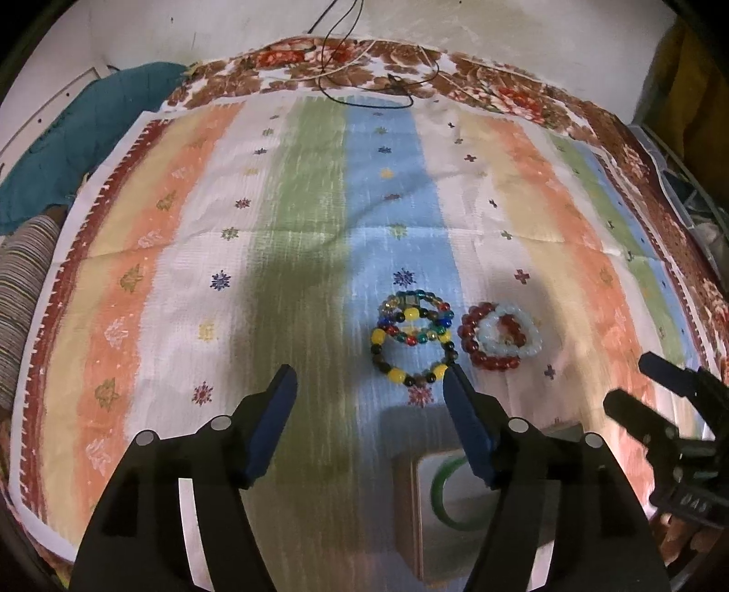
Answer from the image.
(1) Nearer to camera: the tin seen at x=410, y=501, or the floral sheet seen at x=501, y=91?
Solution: The tin.
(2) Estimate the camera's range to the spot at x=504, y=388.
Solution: Approximately 9.2 inches.
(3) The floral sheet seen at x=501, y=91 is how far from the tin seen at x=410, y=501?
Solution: Approximately 35.3 inches.
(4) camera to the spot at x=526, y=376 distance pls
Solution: Approximately 9.3 inches.
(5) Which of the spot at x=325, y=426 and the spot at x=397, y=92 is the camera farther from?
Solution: The spot at x=397, y=92.
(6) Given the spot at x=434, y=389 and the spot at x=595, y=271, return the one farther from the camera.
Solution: The spot at x=595, y=271.
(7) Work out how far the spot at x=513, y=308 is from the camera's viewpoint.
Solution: Approximately 10.6 inches.
